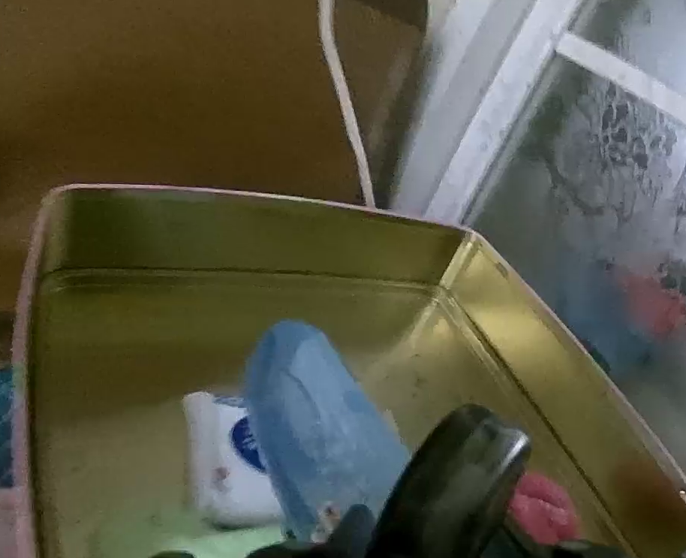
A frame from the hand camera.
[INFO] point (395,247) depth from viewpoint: 39.4 cm
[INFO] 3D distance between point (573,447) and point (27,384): 30.3 cm
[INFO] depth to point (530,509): 21.9 cm
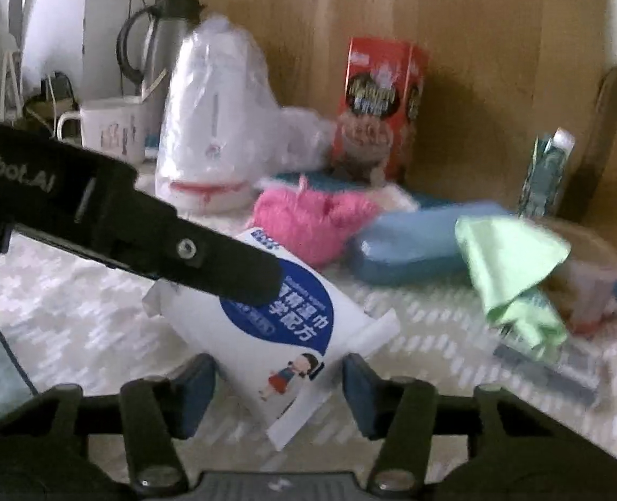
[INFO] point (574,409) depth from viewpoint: 16.8 cm
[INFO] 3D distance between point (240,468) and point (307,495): 10.0 cm
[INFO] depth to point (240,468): 13.6 cm
